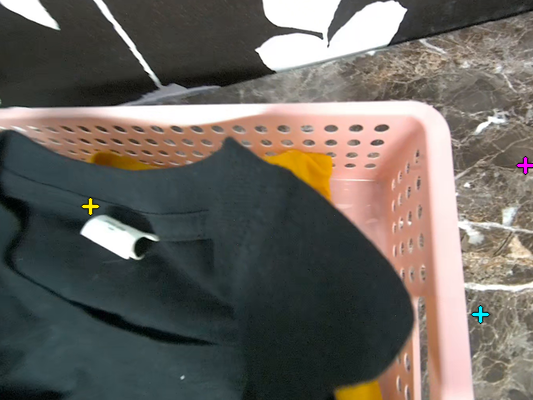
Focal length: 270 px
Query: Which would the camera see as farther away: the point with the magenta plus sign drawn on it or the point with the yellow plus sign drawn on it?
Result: The point with the magenta plus sign drawn on it
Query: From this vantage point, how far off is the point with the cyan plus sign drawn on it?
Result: 171 millimetres
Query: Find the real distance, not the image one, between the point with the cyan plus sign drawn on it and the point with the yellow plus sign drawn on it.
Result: 252 millimetres
